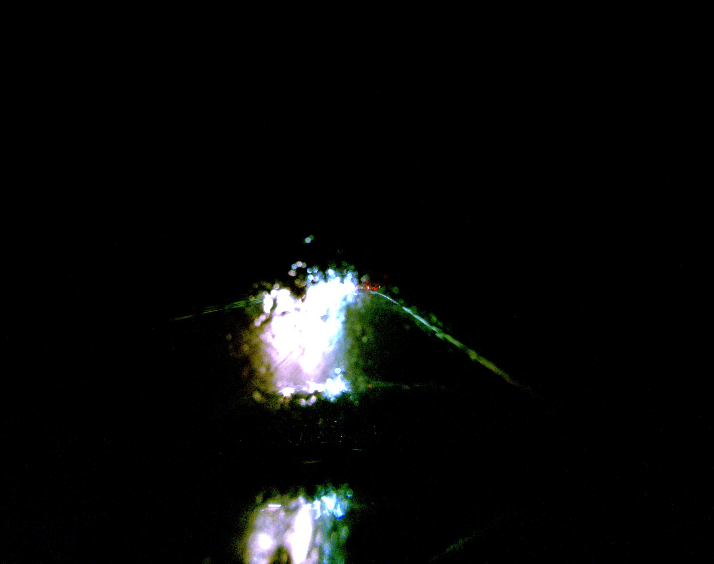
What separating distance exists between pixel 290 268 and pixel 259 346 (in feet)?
120

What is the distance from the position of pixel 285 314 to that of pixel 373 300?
12.3 metres

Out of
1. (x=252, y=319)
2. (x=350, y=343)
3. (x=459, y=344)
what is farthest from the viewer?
(x=252, y=319)

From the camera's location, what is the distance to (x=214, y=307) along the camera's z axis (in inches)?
411

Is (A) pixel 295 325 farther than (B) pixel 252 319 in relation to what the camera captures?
Yes

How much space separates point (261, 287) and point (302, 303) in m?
2.25

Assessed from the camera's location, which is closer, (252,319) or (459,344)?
(459,344)

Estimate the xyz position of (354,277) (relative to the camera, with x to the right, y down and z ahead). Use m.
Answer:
(-0.73, -0.27, 25.18)

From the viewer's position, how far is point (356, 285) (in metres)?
25.2

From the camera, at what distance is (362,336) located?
24.5 feet

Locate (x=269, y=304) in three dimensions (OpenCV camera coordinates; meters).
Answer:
(-6.05, 1.59, 17.54)

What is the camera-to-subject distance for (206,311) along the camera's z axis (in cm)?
1008

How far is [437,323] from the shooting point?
28.5 ft

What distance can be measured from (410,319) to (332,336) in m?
4.28

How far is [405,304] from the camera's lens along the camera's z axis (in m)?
15.5

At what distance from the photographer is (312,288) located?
14.5 m

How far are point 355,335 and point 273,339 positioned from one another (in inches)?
90.8

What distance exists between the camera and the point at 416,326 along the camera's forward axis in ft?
30.7

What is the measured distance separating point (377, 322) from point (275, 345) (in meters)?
4.40

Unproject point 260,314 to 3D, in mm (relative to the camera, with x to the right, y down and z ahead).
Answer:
(-5316, 1749, 13956)

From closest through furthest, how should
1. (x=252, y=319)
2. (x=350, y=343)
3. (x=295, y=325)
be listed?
(x=350, y=343), (x=252, y=319), (x=295, y=325)

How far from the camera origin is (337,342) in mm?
6747
